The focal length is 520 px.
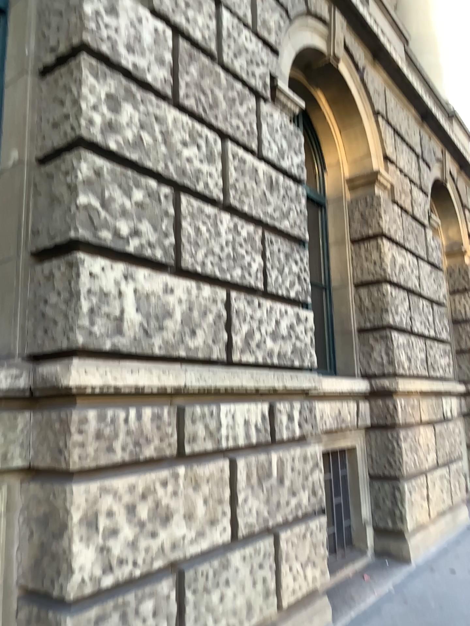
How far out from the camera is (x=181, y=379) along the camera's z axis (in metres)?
2.78

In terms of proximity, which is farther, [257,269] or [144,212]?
[257,269]

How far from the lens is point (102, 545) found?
7.40ft

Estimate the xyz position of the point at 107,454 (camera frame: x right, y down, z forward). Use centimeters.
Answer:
(-57, 67, 234)

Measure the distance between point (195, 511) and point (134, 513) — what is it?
460 millimetres

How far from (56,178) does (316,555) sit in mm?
3060

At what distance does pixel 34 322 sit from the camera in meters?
2.44

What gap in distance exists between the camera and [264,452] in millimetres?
3373

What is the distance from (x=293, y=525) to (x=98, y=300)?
216 centimetres

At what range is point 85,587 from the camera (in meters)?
2.18

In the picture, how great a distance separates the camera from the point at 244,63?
12.6 feet

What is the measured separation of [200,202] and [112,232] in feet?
2.53

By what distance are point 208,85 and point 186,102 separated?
334 millimetres

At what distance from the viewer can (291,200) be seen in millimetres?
4141

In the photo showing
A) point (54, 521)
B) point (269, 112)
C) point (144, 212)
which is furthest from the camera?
point (269, 112)

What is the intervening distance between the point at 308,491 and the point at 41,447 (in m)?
2.12

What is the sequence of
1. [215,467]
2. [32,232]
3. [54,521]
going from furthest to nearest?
[215,467]
[32,232]
[54,521]

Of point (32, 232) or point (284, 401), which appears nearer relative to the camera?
point (32, 232)

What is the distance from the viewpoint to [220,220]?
3.30 metres

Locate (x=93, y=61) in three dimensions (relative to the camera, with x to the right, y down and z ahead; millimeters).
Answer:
(-709, -1235, 2615)

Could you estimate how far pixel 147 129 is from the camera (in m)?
2.85

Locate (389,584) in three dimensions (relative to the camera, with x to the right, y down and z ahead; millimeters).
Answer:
(1317, 2362, 4406)

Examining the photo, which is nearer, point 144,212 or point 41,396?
point 41,396
